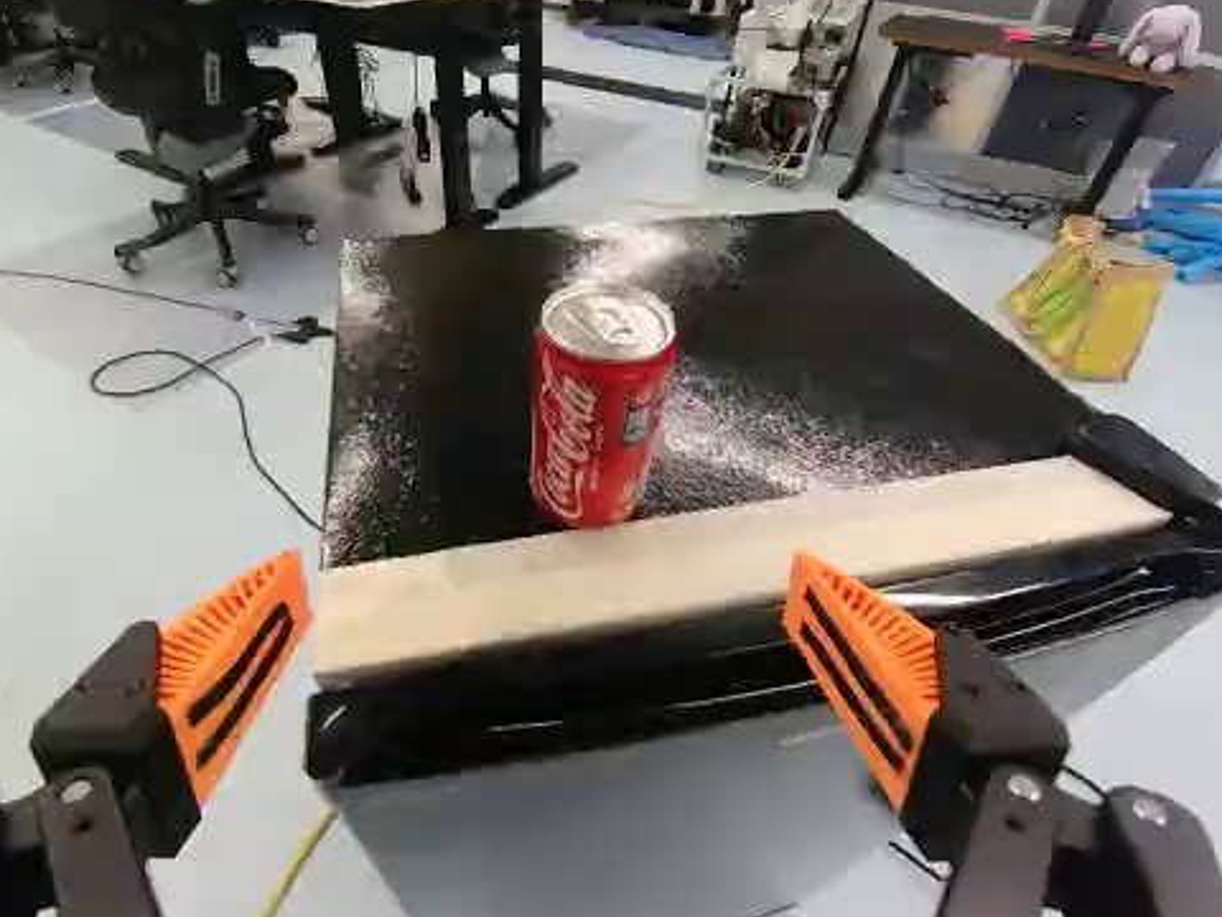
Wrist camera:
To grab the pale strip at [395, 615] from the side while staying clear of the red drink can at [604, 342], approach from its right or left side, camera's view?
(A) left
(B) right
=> (A)
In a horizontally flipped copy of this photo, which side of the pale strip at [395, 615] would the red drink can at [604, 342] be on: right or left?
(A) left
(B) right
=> (A)
